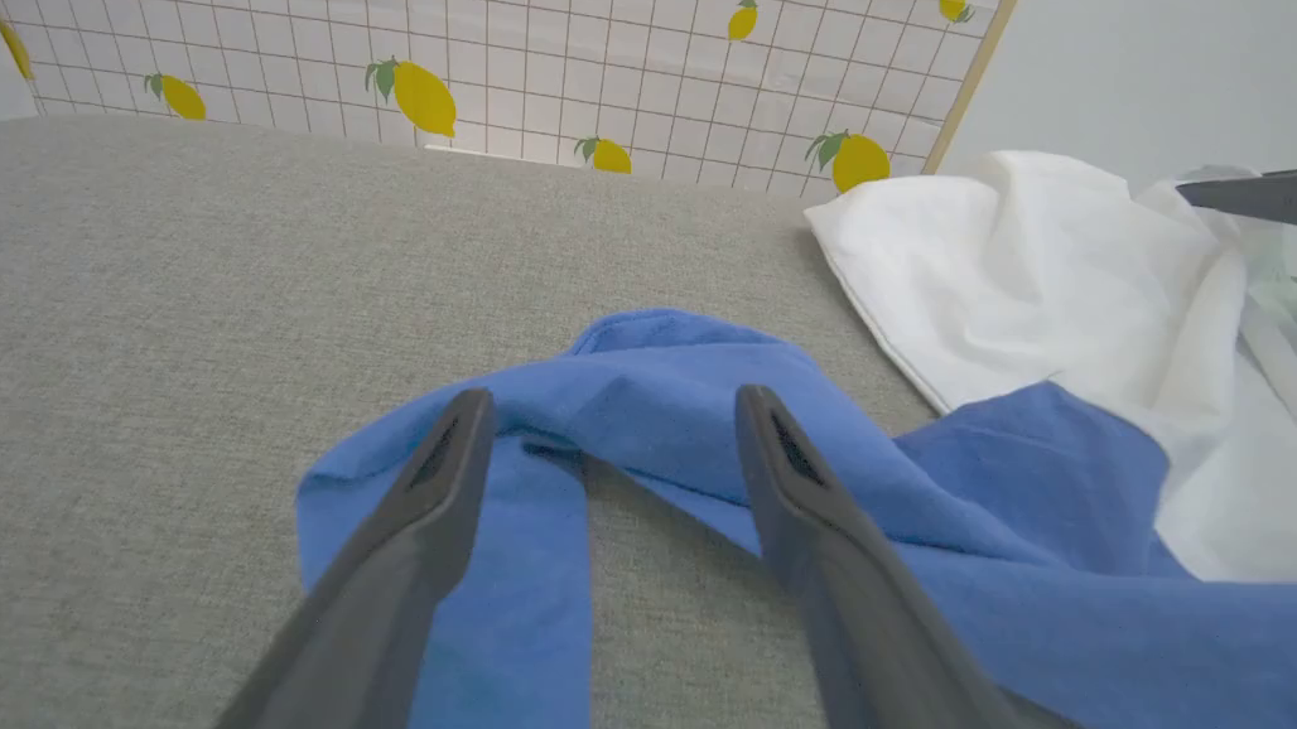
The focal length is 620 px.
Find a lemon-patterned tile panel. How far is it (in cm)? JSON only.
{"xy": [544, 33], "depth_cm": 74.3}
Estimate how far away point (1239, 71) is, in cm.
84.6
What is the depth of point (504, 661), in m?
0.127
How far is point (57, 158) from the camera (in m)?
0.291
